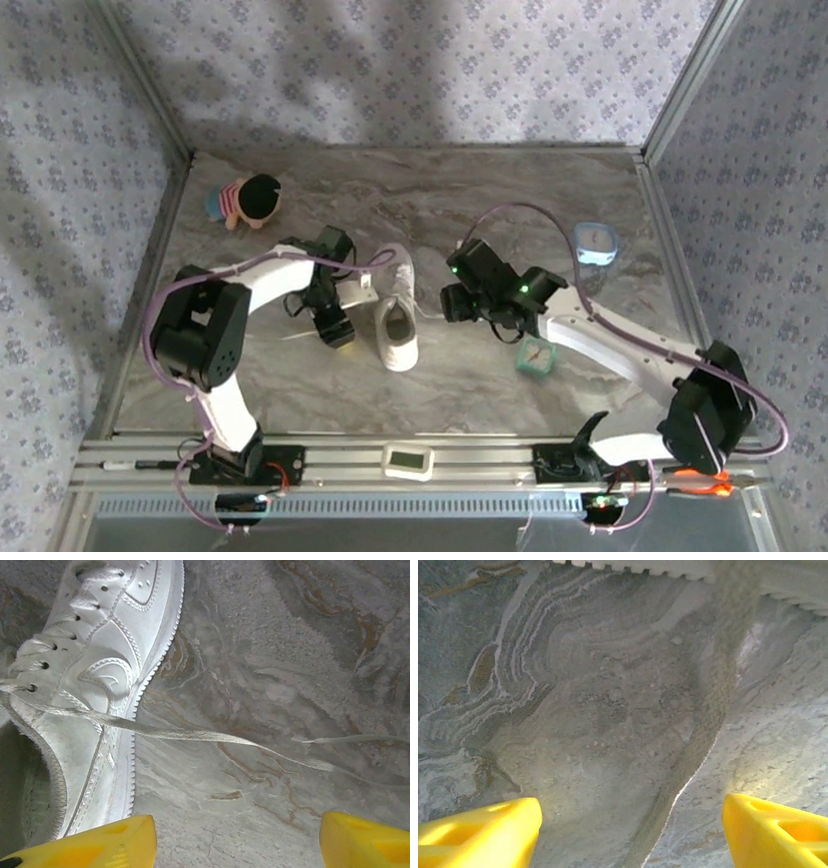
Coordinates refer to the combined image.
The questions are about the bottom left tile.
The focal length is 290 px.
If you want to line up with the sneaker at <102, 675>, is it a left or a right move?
My answer: left.
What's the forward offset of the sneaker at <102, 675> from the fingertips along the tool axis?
9.7 cm from the fingertips.
